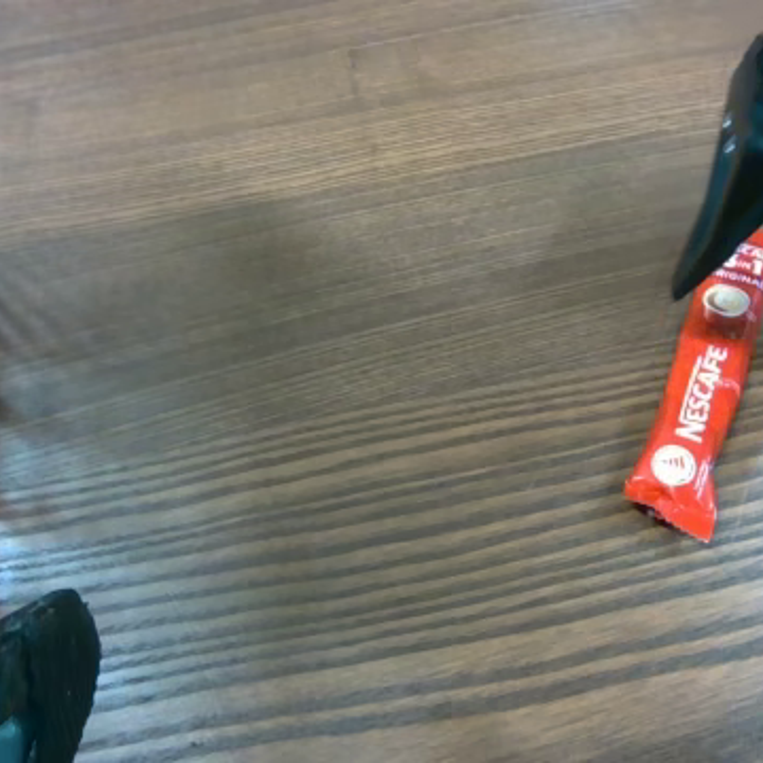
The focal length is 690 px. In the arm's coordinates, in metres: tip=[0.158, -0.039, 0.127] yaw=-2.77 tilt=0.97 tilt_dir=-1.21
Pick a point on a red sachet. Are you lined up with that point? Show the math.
Red sachet: pixel (670, 486)
Where the gripper would land, going straight down: (439, 705)
Gap right in the image ~ 0.080 m
Gap up in the image ~ 0.070 m
Image right, in the arm's axes = (cos(yaw), sin(yaw)) = (cos(-2.77), sin(-2.77)) = (-0.932, -0.363)
Image up, in the arm's axes = (-sin(yaw), cos(yaw)) = (0.363, -0.932)
Move = gap right * image right + gap up * image up = 0.080 * (-0.932, -0.363) + 0.070 * (0.363, -0.932) = (-0.049, -0.094) m
Target = tip + move = (0.158, -0.039) + (-0.049, -0.094) = (0.109, -0.133) m
Distance to move = sqrt((-0.049)**2 + (-0.094)**2) = 0.106 m
Lined up (within 0.02 m)? 0.106 >= 0.02, so no
